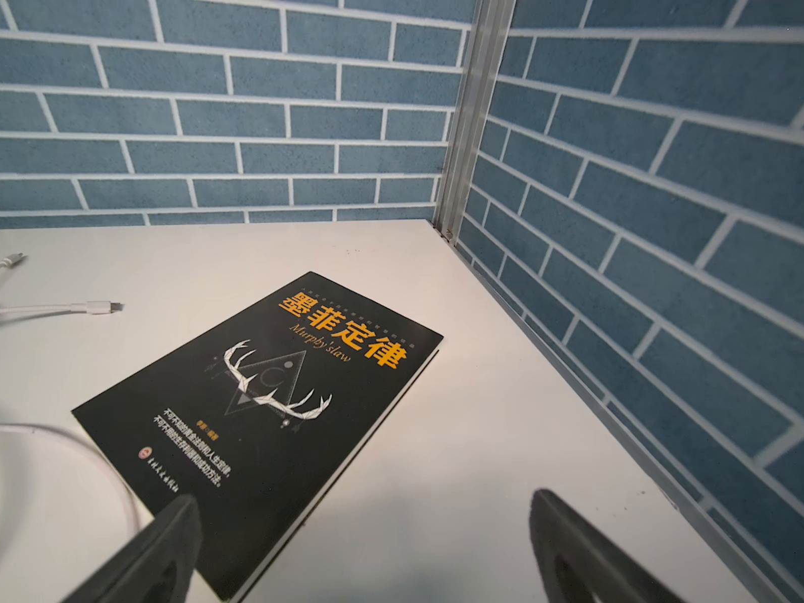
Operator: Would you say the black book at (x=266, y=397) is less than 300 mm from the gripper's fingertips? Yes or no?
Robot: yes
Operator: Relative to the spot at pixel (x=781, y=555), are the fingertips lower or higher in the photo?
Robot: higher
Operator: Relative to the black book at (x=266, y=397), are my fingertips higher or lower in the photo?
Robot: lower
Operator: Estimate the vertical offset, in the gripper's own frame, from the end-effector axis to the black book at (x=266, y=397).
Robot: down 58 mm
